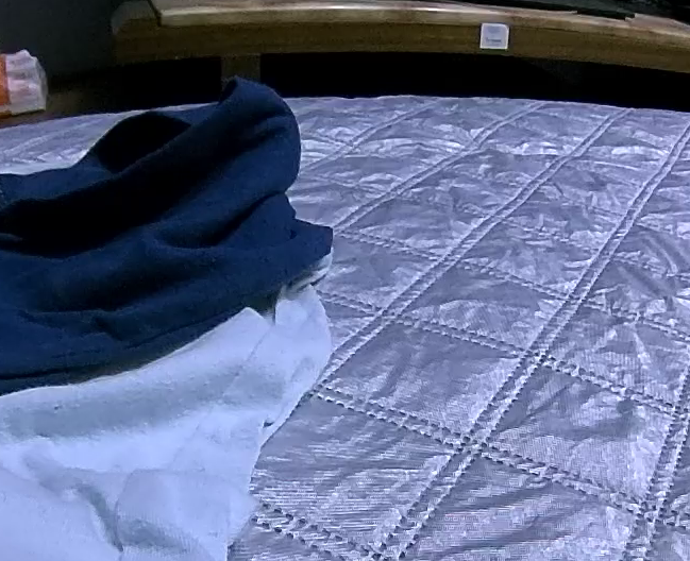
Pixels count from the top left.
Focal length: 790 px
The range from the camera to pixel (535,532) is 16.2 cm.
Pixel (255,216) sits 24.9 cm from the camera.
Ranking pixel (640,117) and pixel (197,436) by depth, the farther comes out as pixel (640,117).
From the camera's viewpoint, the farther of pixel (387,502) and pixel (11,491) is pixel (387,502).
From the viewpoint of this photo, pixel (27,143) is 39.0 cm away.
The segment joining pixel (11,491) and pixel (387,502) has a length of 8.6 cm.
